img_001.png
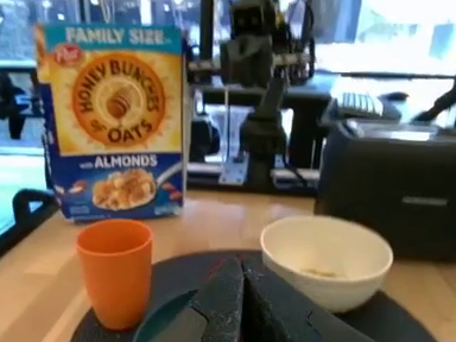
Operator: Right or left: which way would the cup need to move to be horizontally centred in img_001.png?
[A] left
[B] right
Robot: [B]
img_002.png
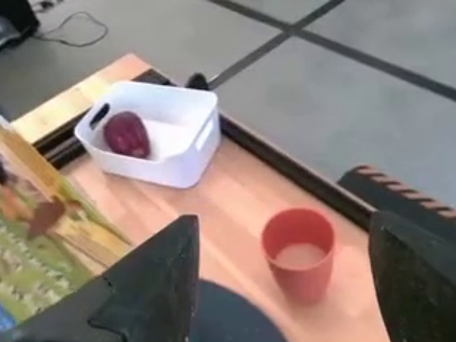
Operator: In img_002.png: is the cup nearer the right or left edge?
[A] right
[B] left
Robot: [A]
